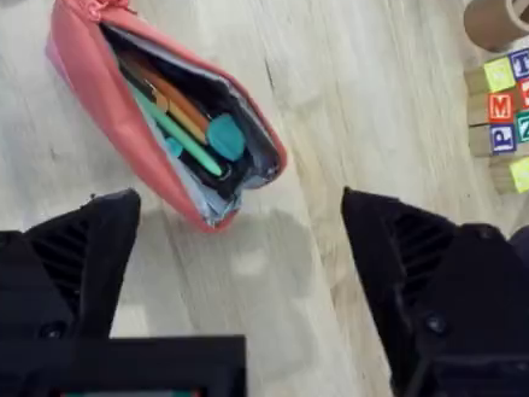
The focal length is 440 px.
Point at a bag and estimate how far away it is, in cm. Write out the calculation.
Position in the image: (89, 83)
Endpoints: (108, 137), (193, 53)
Size in pixels = √((193 − 108)² + (137 − 53)²) = 120 px
True size ≈ 9.1 cm
Depth = focal length × true size ÷ size in pixels = 440 × 9.1 ÷ 120 = 33.4 cm
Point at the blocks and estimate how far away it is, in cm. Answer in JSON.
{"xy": [517, 120], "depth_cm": 44.4}
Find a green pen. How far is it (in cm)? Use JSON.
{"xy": [189, 141], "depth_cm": 37.3}
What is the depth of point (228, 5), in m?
0.42
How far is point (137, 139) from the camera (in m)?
0.33
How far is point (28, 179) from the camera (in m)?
0.38
